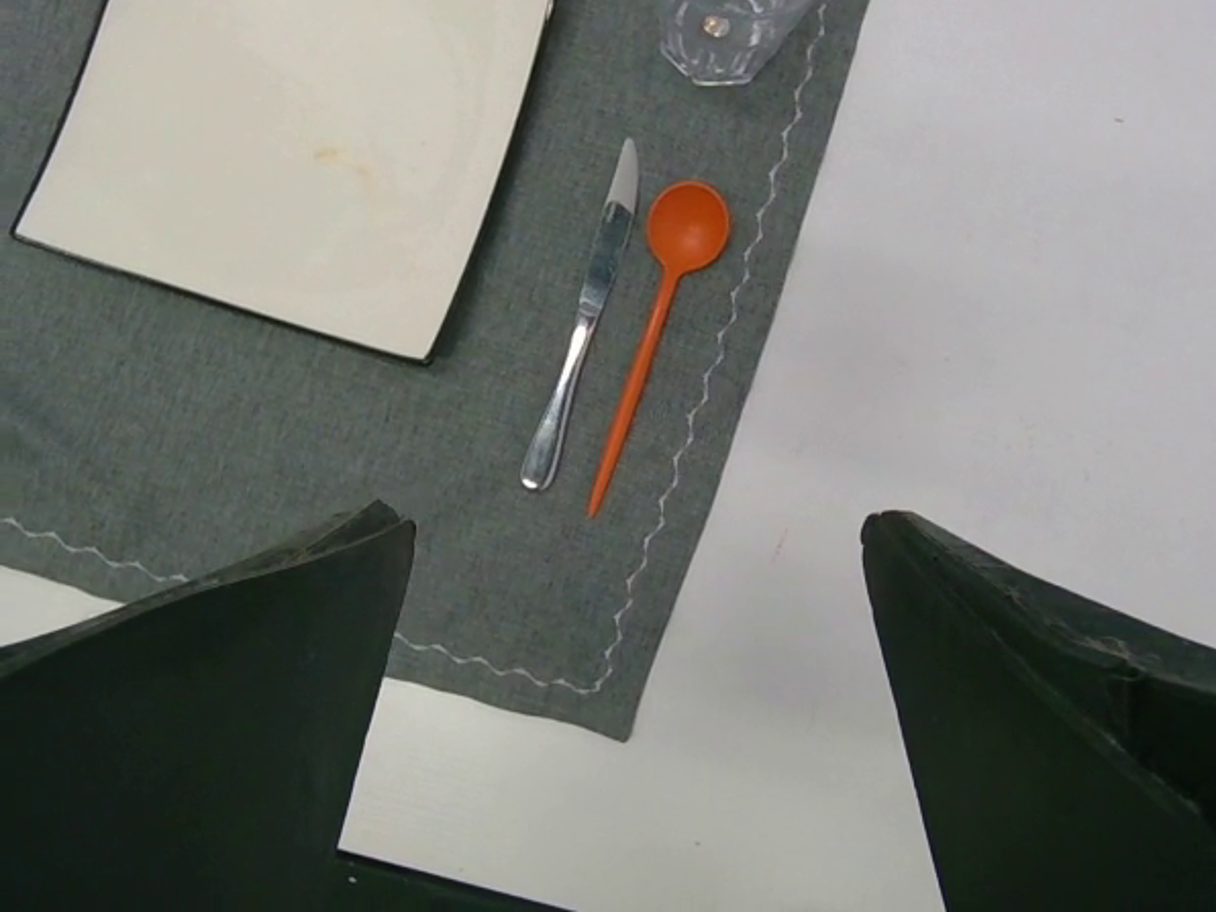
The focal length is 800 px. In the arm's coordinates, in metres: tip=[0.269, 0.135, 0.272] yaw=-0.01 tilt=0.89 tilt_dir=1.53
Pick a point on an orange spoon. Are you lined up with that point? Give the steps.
Orange spoon: pixel (686, 227)
Spot straight below the gripper: (623, 461)
Offset right in the picture: about 0.031 m
Offset up in the picture: about 0.118 m
Picture right, in the arm's axes = (cos(yaw), sin(yaw)) = (cos(-0.01), sin(-0.01)) = (1.000, -0.010)
Picture up, in the arm's axes = (-sin(yaw), cos(yaw)) = (0.010, 1.000)
Move = offset right * picture right + offset up * picture up = 0.031 * (1.000, -0.010) + 0.118 * (0.010, 1.000) = (0.032, 0.118) m
New position = tip + move = (0.269, 0.135) + (0.032, 0.118) = (0.301, 0.253) m
Distance to move = sqrt(0.032^2 + 0.118^2) = 0.122 m
Lined up (within 0.02 m)? 0.122 >= 0.02, so no
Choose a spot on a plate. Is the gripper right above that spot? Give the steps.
Plate: pixel (282, 141)
Spot straight below the gripper: (623, 461)
Offset right in the picture: about -0.172 m
Offset up in the picture: about 0.159 m
Picture right, in the arm's axes = (cos(yaw), sin(yaw)) = (cos(-0.01), sin(-0.01)) = (1.000, -0.010)
Picture up, in the arm's axes = (-sin(yaw), cos(yaw)) = (0.010, 1.000)
Move = offset right * picture right + offset up * picture up = -0.172 * (1.000, -0.010) + 0.159 * (0.010, 1.000) = (-0.170, 0.161) m
New position = tip + move = (0.269, 0.135) + (-0.170, 0.161) = (0.099, 0.296) m
Distance to move = sqrt((-0.170)^2 + 0.161^2) = 0.234 m
Lined up (within 0.02 m)? 0.234 >= 0.02, so no
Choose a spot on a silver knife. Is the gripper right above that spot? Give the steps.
Silver knife: pixel (619, 213)
Spot straight below the gripper: (623, 461)
Offset right in the picture: about -0.003 m
Offset up in the picture: about 0.128 m
Picture right, in the arm's axes = (cos(yaw), sin(yaw)) = (cos(-0.01), sin(-0.01)) = (1.000, -0.010)
Picture up, in the arm's axes = (-sin(yaw), cos(yaw)) = (0.010, 1.000)
Move = offset right * picture right + offset up * picture up = -0.003 * (1.000, -0.010) + 0.128 * (0.010, 1.000) = (-0.002, 0.128) m
New position = tip + move = (0.269, 0.135) + (-0.002, 0.128) = (0.267, 0.263) m
Distance to move = sqrt((-0.002)^2 + 0.128^2) = 0.128 m
Lined up (within 0.02 m)? 0.128 >= 0.02, so no
